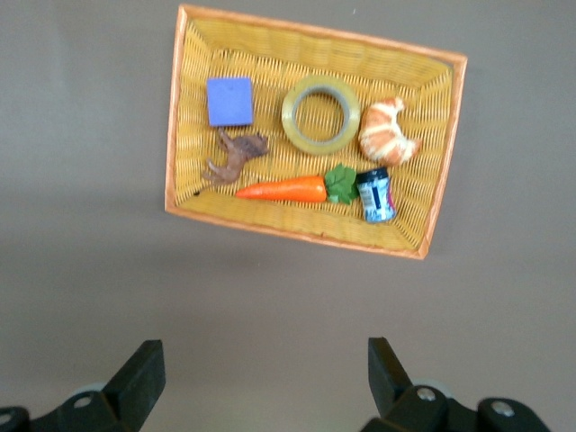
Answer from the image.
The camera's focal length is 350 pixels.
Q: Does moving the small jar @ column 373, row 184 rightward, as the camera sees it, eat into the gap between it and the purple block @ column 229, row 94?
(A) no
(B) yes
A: A
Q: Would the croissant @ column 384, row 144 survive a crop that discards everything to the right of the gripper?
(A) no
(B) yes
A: A
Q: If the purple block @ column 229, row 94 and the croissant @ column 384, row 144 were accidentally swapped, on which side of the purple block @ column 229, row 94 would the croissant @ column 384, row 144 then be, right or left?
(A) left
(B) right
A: A
